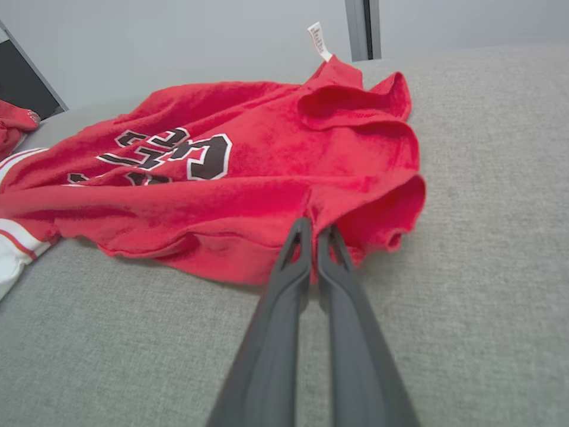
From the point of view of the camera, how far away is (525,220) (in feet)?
0.433

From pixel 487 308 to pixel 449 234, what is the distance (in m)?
0.039

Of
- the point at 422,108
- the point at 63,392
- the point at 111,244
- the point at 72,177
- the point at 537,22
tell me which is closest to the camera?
the point at 63,392

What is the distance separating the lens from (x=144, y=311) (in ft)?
0.555

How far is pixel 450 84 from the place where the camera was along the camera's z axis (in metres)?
0.241

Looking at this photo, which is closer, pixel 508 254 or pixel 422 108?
pixel 508 254

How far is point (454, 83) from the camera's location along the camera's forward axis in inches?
9.41

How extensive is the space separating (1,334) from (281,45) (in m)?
0.669

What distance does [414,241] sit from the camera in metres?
0.143

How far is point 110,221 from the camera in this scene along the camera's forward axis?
19.7cm

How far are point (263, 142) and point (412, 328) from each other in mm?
154

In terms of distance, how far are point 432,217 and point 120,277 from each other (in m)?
0.189

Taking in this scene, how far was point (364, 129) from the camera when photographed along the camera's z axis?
0.189 meters

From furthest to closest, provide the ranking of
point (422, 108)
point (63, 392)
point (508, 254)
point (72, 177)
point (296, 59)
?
point (296, 59) → point (72, 177) → point (422, 108) → point (63, 392) → point (508, 254)

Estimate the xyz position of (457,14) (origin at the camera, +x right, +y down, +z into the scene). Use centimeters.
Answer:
(32.5, -37.7, 50.0)

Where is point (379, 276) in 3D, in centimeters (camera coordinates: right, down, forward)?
(4.6, 3.1, 13.8)

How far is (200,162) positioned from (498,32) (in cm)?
62.6

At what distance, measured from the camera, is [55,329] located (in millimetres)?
182

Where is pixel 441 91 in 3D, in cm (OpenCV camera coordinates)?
(13.5, -10.6, 23.5)

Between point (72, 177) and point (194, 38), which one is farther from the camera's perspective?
point (194, 38)

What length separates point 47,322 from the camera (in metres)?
0.187

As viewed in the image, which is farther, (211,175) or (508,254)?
(211,175)

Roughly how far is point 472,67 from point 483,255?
0.738 ft
